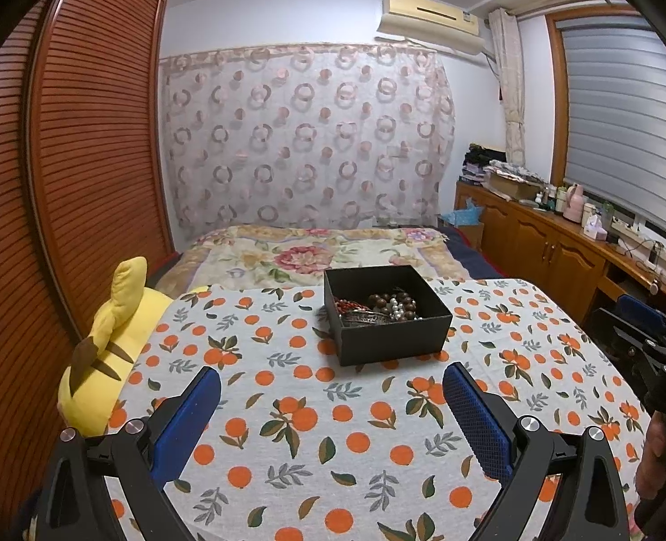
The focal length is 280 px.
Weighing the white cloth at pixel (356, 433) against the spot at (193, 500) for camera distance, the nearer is the spot at (193, 500).
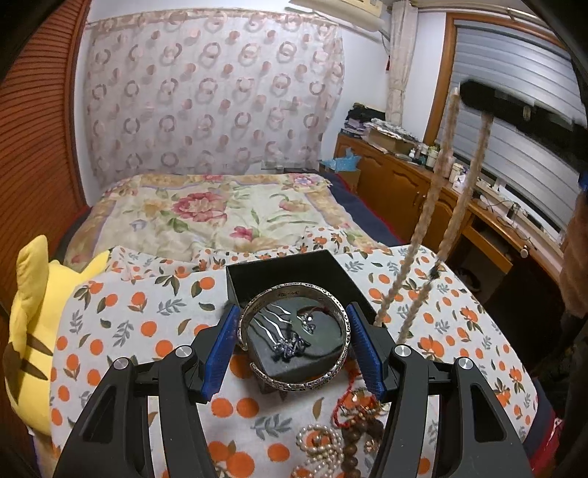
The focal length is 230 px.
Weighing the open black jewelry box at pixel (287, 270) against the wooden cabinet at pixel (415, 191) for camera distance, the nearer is the open black jewelry box.
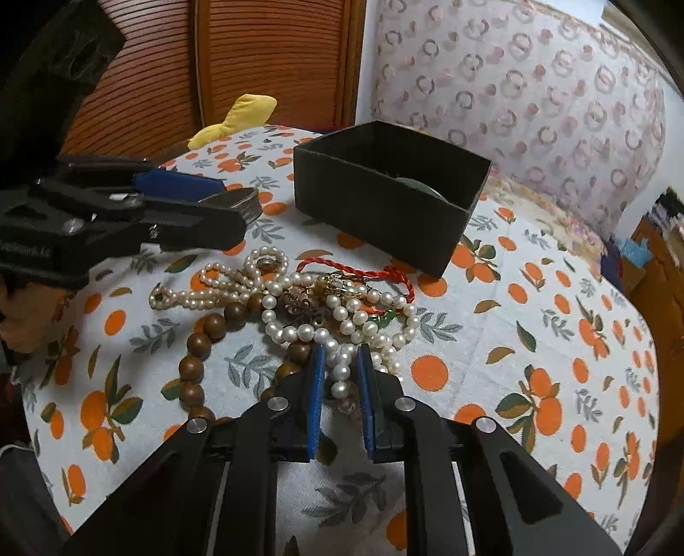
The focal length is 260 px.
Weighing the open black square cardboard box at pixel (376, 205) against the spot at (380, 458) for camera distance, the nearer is the spot at (380, 458).
